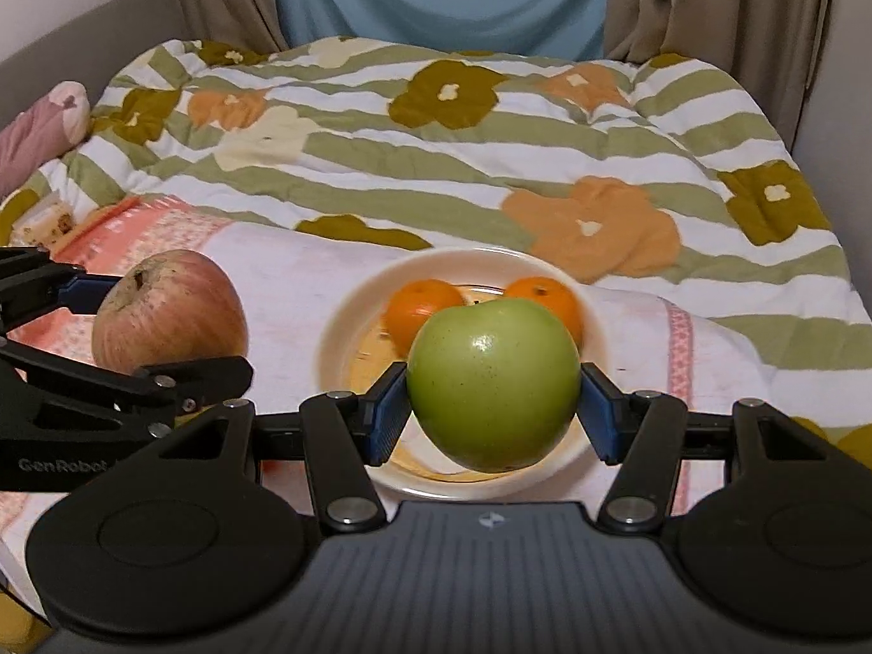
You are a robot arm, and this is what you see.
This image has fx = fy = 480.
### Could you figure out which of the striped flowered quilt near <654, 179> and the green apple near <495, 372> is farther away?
striped flowered quilt

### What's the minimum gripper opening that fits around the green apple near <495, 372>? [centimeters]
4.6

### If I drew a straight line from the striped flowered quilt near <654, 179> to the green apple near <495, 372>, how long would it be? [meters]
0.726

